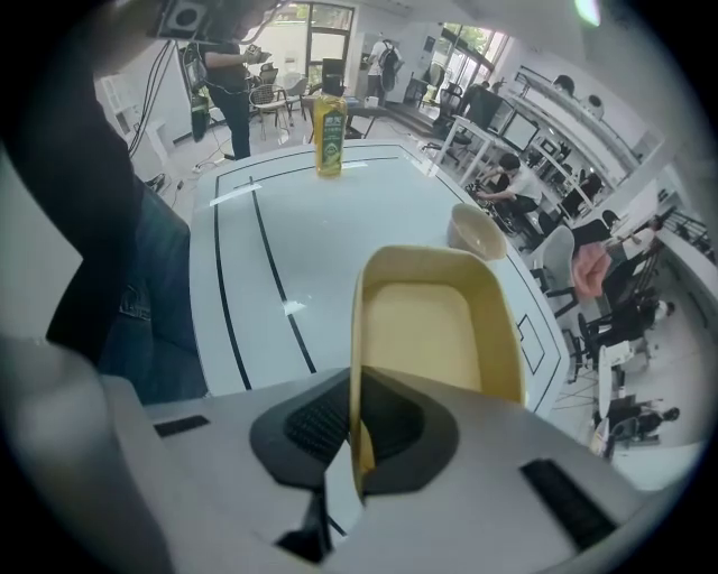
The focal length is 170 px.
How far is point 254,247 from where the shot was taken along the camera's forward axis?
0.22m

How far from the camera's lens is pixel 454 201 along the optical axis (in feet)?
1.12

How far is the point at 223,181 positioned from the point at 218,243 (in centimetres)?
18.4

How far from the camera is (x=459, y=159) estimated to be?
7.125 feet

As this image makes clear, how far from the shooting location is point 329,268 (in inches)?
8.83

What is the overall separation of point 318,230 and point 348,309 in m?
0.13

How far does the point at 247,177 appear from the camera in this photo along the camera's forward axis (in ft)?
0.93

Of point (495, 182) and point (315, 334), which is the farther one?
point (495, 182)

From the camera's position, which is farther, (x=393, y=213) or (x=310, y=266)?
(x=393, y=213)

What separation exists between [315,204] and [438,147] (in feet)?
10.27

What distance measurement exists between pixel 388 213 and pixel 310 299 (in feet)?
0.66

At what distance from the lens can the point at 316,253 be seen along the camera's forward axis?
0.23 metres

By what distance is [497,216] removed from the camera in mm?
1637

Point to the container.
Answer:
[438,324]

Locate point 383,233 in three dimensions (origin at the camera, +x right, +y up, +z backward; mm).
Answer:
(41, 78, -264)

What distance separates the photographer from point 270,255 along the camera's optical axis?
0.720 feet

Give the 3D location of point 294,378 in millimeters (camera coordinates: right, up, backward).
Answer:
(-68, -105, -163)

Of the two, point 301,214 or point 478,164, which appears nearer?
point 301,214
